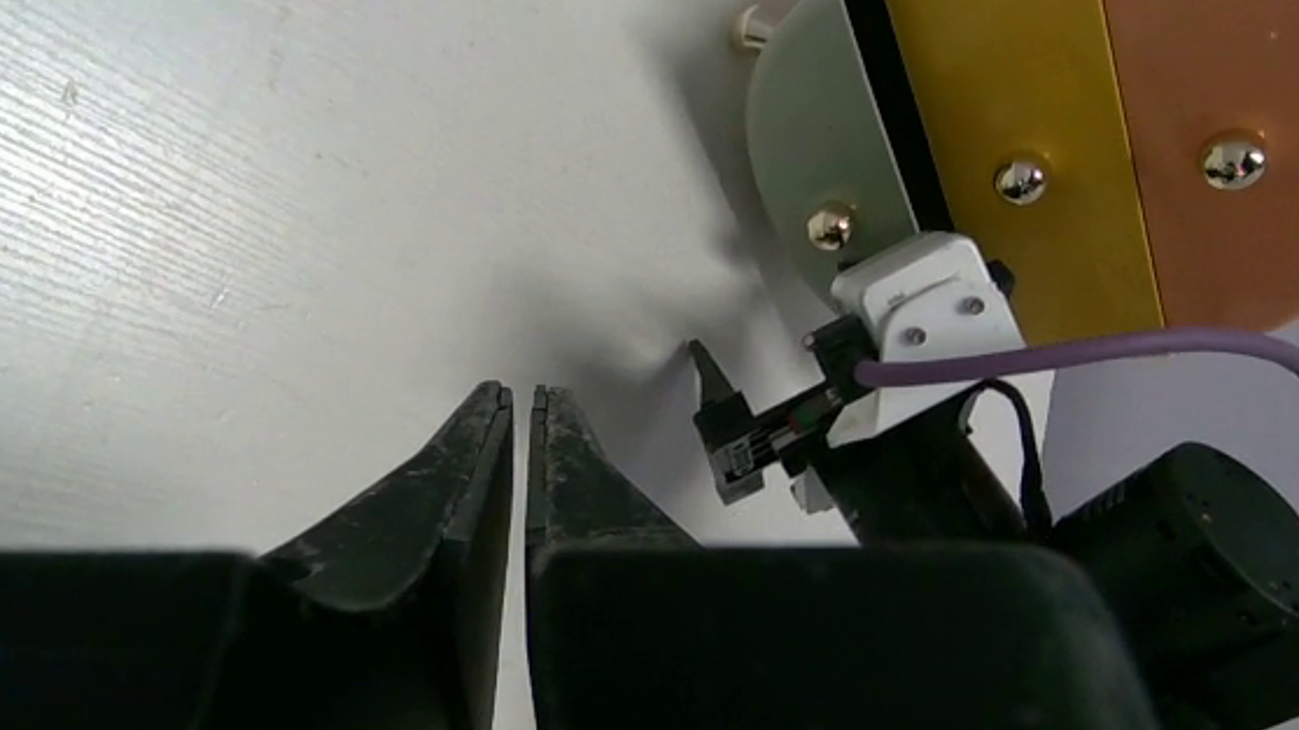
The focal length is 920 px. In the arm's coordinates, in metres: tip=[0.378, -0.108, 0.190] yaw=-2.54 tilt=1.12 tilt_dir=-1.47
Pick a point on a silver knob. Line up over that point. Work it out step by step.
Silver knob: at (1234, 164)
Spot straight below the gripper: (128, 367)
Error right in the picture ≈ 0.308 m
Error up in the picture ≈ 0.072 m
Picture right, in the arm's axes = (cos(yaw), sin(yaw)) = (cos(-2.54), sin(-2.54)) = (-0.824, -0.566)
Picture up, in the arm's axes = (-sin(yaw), cos(yaw)) = (0.566, -0.824)
Move = error right * picture right + error up * picture up = 0.308 * (-0.824, -0.566) + 0.072 * (0.566, -0.824) = (-0.213, -0.234) m
Target = tip + move = (0.378, -0.108) + (-0.213, -0.234) = (0.165, -0.342) m
Length of the move = sqrt((-0.213)^2 + (-0.234)^2) = 0.316 m
Lined up already (within 0.02 m)? 0.316 >= 0.02, so no
